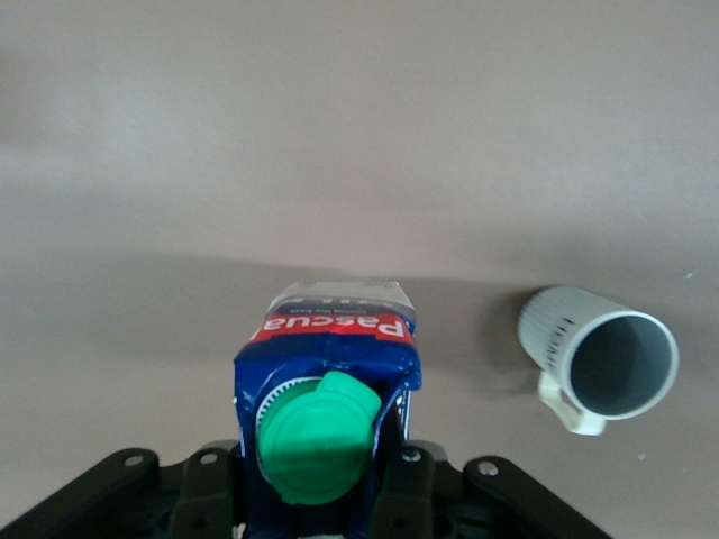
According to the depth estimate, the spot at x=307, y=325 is 13.7cm from the camera.
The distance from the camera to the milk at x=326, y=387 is 11.2cm.
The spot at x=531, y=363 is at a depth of 40.8cm.
